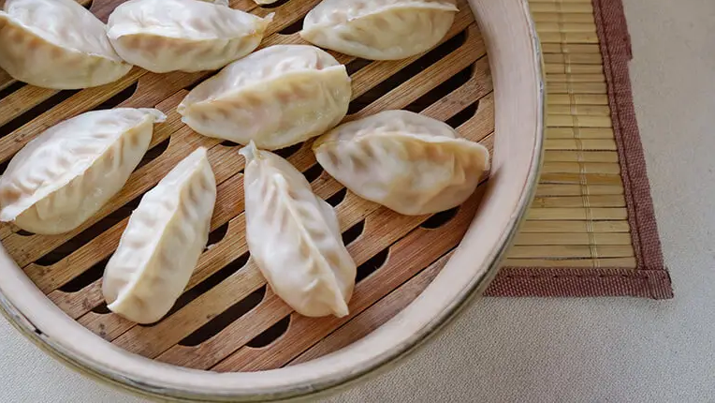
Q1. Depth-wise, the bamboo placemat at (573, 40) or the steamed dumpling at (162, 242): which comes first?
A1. steamed dumpling

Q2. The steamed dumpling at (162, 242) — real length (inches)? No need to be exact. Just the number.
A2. 3

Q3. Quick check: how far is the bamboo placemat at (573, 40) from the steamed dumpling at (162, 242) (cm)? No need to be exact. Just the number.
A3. 22

